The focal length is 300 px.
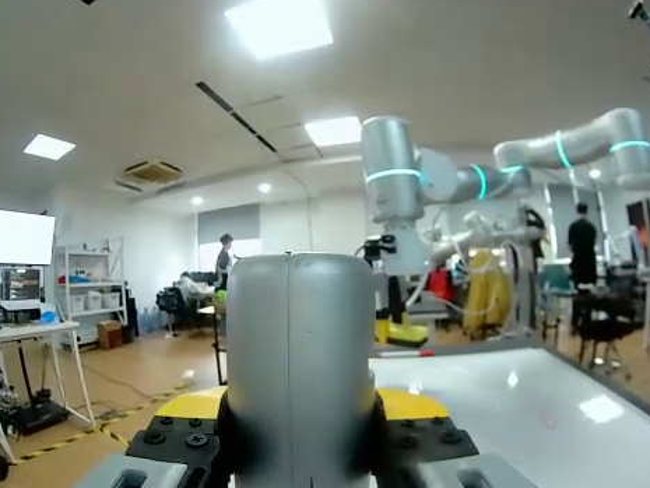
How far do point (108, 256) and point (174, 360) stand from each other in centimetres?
237.0

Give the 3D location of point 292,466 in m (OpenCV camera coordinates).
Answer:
(-0.008, 0.064, 0.068)

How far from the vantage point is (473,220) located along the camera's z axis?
1.497 meters

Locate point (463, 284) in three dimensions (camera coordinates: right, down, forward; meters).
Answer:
(2.138, 0.594, 4.187)

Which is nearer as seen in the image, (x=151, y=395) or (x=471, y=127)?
(x=151, y=395)

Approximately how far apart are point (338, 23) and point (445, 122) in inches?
76.58

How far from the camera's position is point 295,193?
5.233 metres

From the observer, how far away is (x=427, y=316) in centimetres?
151.9

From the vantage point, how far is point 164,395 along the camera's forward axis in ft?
6.535

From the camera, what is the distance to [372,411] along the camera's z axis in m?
0.083

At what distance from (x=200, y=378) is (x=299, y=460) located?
2991mm

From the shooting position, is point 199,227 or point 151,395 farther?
point 199,227

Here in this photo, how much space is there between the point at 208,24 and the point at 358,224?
3876 millimetres

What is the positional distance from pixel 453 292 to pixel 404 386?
4.142 meters

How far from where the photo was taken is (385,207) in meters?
0.484

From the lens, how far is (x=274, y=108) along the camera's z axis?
8.977ft

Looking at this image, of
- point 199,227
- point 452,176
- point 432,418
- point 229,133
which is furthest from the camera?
point 199,227

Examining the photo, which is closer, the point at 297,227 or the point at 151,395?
the point at 151,395

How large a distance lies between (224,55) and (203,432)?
2.426 metres

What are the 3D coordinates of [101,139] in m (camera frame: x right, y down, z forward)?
(-2.499, -1.253, 2.501)

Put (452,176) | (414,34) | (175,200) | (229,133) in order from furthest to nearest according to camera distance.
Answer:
(175,200), (229,133), (414,34), (452,176)

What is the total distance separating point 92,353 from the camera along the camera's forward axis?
9.413 ft

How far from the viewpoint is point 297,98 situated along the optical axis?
2.608m
